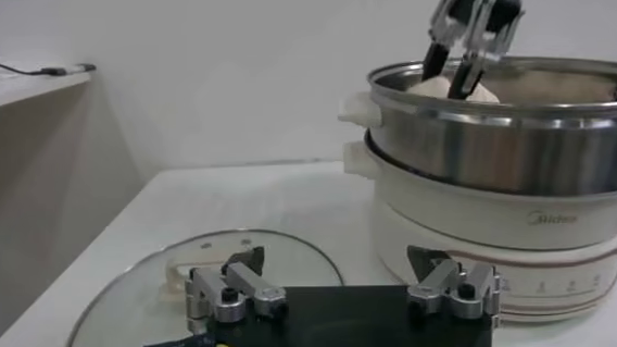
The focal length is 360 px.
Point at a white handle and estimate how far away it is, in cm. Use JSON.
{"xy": [360, 111], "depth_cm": 37.0}
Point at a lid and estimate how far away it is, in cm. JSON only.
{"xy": [133, 317], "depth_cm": 37.9}
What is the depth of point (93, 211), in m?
0.779
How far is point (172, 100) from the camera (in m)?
0.692
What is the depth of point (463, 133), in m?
0.286
